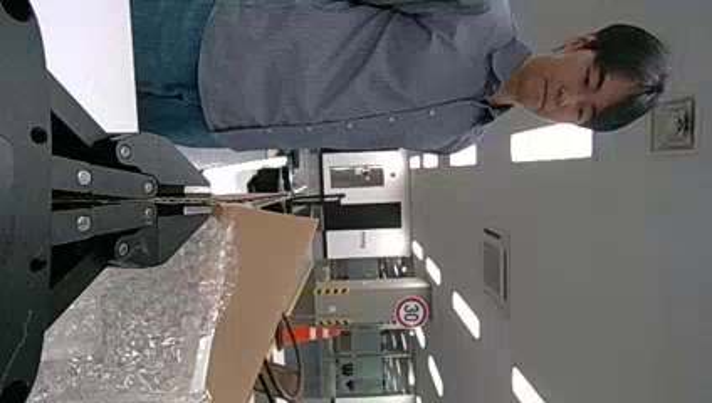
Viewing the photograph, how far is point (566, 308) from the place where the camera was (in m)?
2.81

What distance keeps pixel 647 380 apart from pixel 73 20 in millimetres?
2852

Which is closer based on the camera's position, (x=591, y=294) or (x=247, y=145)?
(x=247, y=145)

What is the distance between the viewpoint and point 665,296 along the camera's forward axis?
189.2 cm

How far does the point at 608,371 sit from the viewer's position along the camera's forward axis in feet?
7.74

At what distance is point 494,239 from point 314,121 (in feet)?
12.74

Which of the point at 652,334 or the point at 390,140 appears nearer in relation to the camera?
the point at 390,140

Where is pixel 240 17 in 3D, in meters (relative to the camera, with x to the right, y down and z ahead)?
(-0.208, -0.330, 0.651)

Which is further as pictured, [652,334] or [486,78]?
[652,334]

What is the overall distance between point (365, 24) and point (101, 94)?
1.517 feet

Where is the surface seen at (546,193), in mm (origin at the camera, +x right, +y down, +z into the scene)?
(1592, -52, 3030)

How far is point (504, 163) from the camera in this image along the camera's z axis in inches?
152.45

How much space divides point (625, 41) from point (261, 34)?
0.65 metres

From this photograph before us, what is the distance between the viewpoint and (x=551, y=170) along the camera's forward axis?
2938 mm

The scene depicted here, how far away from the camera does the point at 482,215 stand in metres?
4.57

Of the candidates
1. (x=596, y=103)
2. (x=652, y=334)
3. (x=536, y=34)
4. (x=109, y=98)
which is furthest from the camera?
(x=536, y=34)

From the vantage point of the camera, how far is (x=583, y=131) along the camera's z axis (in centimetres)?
245.3

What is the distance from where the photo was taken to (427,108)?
0.75m

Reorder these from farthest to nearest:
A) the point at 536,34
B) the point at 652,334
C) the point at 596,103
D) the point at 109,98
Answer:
the point at 536,34 > the point at 652,334 > the point at 596,103 > the point at 109,98

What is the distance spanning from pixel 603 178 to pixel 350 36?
7.545ft

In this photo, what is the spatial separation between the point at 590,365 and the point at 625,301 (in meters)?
0.67

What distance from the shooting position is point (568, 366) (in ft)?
9.24

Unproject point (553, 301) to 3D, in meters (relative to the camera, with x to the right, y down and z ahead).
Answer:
(1.639, 0.846, 3.008)
